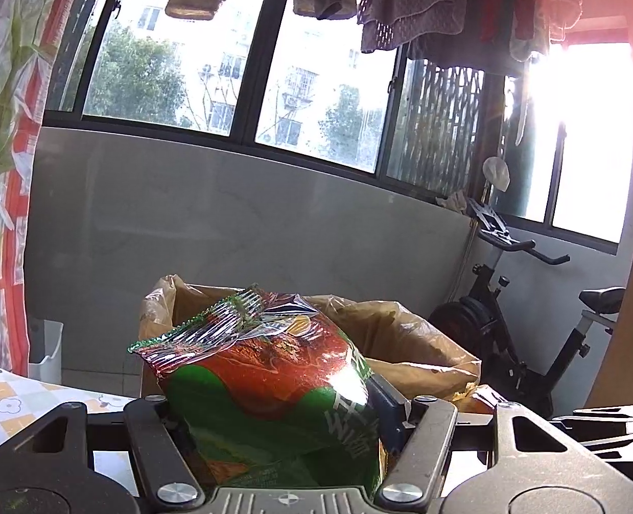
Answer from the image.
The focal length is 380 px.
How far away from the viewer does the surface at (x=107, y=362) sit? Approx. 1.39 meters
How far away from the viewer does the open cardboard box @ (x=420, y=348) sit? Approx. 0.41 meters
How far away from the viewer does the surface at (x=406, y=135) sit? Approx. 1.99 meters
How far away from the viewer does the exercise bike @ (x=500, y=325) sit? Approx. 1.56 meters
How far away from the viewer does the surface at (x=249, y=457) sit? Approx. 0.10 meters
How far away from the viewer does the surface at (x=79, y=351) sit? Approx. 1.32 meters
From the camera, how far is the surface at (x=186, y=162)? Approx. 1.39 meters
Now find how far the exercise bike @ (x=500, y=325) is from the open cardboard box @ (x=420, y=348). Approx. 1.37 meters
